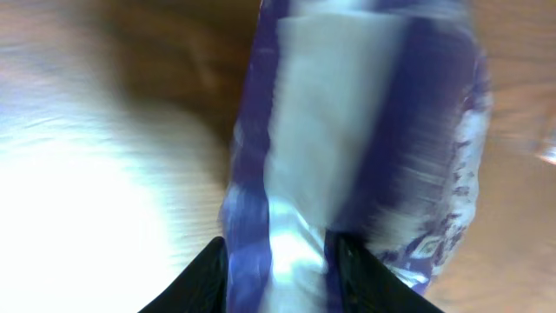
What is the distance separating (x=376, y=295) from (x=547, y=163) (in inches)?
16.07

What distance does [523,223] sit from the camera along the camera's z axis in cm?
36.3

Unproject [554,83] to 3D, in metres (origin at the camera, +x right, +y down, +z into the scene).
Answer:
(0.270, -0.070, 0.270)

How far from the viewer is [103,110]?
0.11m

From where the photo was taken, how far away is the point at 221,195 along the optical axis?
148mm

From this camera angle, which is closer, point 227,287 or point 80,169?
point 227,287

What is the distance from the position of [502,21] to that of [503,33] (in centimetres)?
1.0

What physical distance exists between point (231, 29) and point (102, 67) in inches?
2.12

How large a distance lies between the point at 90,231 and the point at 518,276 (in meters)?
0.57

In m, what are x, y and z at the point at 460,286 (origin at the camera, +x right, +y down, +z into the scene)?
(0.226, 0.160, 0.341)

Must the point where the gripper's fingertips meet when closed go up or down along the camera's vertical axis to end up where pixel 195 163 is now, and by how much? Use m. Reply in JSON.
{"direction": "up", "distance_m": 0.031}

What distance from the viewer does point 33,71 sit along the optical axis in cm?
9.7

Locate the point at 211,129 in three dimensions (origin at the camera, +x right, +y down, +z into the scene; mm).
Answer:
(-30, -12, 134)

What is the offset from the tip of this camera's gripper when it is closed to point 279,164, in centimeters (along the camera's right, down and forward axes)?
(0.2, -3.1, 2.1)

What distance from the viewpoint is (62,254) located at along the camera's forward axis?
0.12m

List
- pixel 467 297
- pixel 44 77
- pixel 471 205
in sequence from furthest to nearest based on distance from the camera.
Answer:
pixel 467 297, pixel 471 205, pixel 44 77

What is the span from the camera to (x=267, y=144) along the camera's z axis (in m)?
0.12

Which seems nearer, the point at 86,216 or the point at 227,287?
the point at 227,287

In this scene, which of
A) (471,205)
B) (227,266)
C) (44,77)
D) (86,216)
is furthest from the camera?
(471,205)

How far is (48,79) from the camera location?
0.10m

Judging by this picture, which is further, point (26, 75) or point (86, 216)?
point (86, 216)

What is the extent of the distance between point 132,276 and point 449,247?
0.968 feet

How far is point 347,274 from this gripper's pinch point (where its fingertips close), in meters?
0.03

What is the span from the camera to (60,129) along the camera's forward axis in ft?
0.35

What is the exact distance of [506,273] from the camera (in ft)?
1.32

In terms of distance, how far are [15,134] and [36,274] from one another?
0.06 metres

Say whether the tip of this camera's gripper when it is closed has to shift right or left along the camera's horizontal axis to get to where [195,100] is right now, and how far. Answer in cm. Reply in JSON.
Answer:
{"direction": "left", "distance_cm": 3.6}
